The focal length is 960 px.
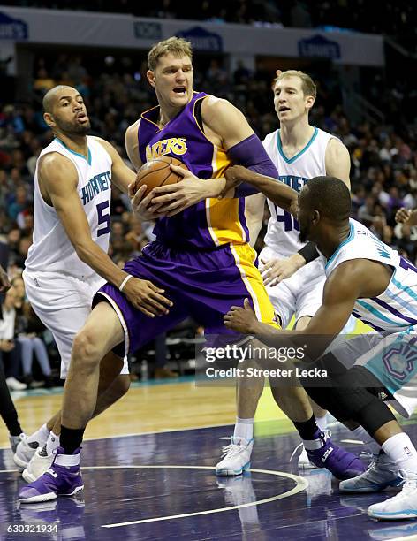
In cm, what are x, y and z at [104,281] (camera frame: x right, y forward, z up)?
(-60, 561, -6)

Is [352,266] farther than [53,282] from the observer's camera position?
No

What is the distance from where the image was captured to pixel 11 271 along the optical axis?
447 inches

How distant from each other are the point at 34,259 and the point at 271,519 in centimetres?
217

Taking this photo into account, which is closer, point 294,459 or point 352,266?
point 352,266

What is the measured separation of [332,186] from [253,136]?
2.58 ft

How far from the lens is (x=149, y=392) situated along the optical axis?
1048 cm

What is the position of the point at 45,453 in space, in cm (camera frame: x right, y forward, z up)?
(-87, 513, -98)

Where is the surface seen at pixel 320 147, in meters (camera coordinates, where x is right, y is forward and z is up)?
(0.67, 5.82, 0.74)

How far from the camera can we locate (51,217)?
17.5ft

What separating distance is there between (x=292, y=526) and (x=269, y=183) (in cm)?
169

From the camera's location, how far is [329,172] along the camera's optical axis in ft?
18.8

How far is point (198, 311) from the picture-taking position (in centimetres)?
473

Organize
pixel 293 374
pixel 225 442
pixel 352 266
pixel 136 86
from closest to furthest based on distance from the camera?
pixel 352 266, pixel 293 374, pixel 225 442, pixel 136 86

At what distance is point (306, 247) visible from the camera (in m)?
5.32

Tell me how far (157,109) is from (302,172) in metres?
1.12

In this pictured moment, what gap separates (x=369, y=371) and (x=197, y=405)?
4.82 metres

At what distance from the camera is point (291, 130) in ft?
19.4

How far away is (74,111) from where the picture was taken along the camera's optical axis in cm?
539

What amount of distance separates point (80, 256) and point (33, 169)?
10.4 m

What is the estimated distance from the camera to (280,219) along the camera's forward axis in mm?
5844

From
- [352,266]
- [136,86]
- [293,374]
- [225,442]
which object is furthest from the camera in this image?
[136,86]

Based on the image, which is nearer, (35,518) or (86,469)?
(35,518)
